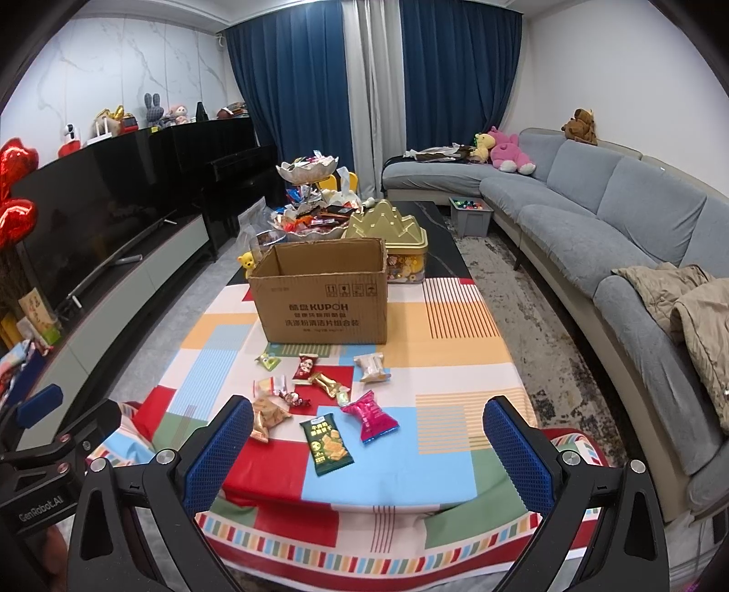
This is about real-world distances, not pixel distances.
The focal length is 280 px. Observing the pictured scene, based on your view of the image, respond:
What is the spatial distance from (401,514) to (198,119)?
103.63 inches

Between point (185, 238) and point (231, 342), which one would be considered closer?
point (231, 342)

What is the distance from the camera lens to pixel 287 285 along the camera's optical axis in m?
0.44

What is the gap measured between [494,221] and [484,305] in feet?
5.19

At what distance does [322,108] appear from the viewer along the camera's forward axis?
2173 mm

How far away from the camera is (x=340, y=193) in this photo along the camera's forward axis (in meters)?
1.07

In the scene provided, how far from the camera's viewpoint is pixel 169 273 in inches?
53.33

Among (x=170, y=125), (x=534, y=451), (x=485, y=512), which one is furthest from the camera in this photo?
(x=170, y=125)

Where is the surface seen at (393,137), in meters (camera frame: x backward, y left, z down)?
(-2.401, -0.251, -1.753)

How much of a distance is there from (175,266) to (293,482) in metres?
1.62

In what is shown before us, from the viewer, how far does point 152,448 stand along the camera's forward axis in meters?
0.32

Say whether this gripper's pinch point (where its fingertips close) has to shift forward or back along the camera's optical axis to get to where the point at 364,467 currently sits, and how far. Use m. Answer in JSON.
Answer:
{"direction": "forward", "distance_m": 0.203}

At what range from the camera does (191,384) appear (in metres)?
0.46

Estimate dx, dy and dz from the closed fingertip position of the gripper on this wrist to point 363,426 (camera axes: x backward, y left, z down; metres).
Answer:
(-0.231, 0.008, 0.117)

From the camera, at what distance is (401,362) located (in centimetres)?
48.0

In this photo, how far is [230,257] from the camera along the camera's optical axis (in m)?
1.90

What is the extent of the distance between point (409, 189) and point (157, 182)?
1.87 m

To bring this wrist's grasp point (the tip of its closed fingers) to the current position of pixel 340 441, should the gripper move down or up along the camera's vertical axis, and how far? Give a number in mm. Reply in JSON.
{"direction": "down", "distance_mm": 139}

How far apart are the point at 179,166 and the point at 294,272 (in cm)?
172.4

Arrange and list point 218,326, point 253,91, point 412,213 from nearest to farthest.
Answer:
point 218,326 < point 412,213 < point 253,91

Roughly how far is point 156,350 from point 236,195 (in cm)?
143.0

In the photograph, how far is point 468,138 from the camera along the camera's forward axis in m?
2.32

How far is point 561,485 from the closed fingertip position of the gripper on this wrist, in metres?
0.09

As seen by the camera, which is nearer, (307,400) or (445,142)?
(307,400)

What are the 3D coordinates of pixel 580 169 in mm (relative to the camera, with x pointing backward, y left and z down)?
(-1313, -1438, -982)

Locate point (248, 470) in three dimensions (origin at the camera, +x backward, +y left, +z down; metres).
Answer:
(-0.327, 0.170, 0.223)

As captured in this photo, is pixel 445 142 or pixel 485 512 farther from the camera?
pixel 445 142
